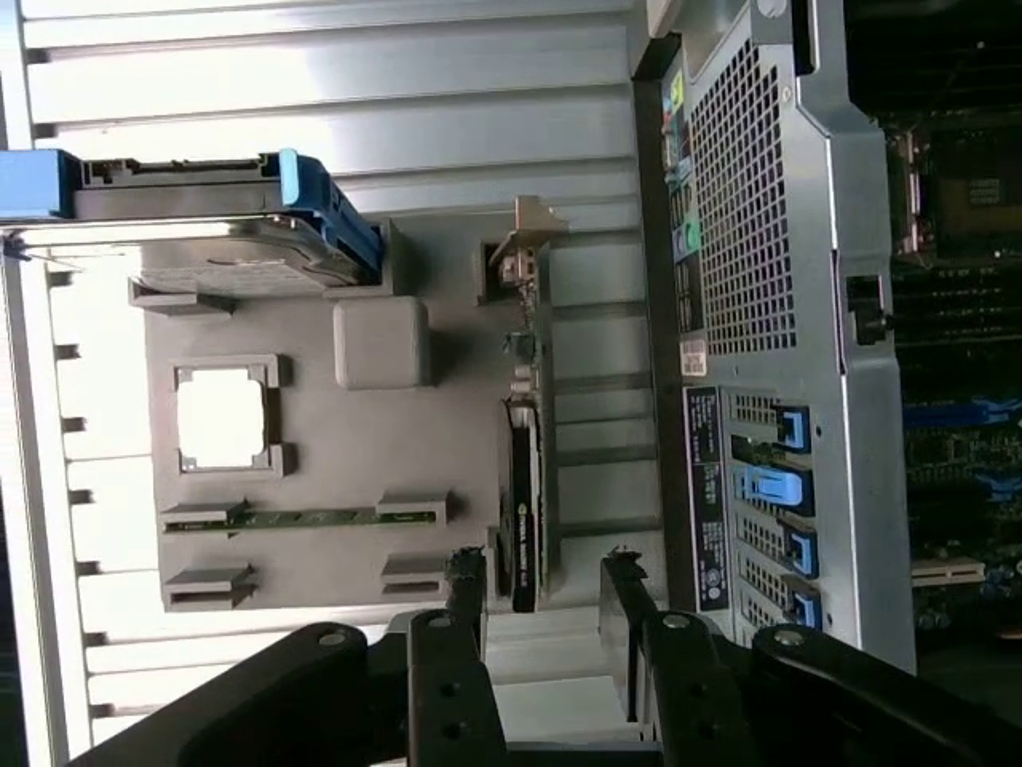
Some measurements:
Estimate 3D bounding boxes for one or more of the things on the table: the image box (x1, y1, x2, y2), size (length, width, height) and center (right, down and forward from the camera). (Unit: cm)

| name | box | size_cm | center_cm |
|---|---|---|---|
| gray component holder | [160, 500, 249, 535] | [3.6, 1.3, 3.3] | [-15.8, 6.8, 32.8] |
| gray component holder | [163, 566, 254, 612] | [3.6, 1.7, 3.3] | [-15.7, 10.6, 32.9] |
| gray component holder | [375, 492, 450, 526] | [3.6, 1.4, 3.0] | [-4.9, 6.2, 33.1] |

